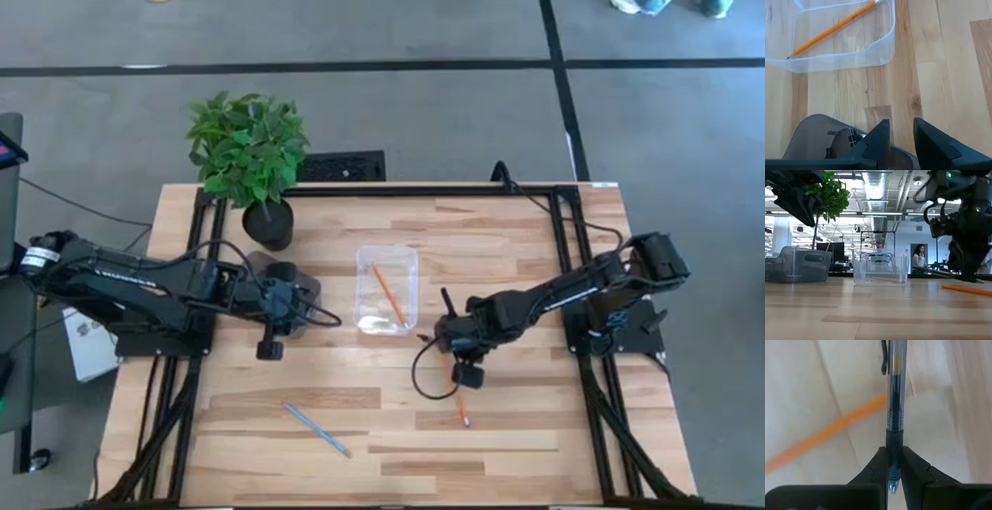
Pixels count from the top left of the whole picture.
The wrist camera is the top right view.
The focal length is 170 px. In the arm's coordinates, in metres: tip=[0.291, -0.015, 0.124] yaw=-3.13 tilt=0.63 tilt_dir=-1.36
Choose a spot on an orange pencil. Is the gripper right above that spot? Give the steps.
Orange pencil: at (831, 29)
Spot straight below the gripper: (906, 135)
Gap right in the image ≈ -0.117 m
Gap up in the image ≈ 0.173 m
Image right, in the arm's axes = (cos(yaw), sin(yaw)) = (cos(-3.13), sin(-3.13)) = (-1.000, -0.012)
Image up, in the arm's axes = (-sin(yaw), cos(yaw)) = (0.012, -1.000)
Move = gap right × image right + gap up × image up = -0.117 × (-1.000, -0.012) + 0.173 × (0.012, -1.000) = (0.119, -0.172) m
Goal = tip + move = (0.291, -0.015) + (0.119, -0.172) = (0.410, -0.187) m
Length of the move = √(0.119² + (-0.172)²) = 0.209 m
Lined up (within 0.02 m)? 0.209 ≥ 0.02, so no
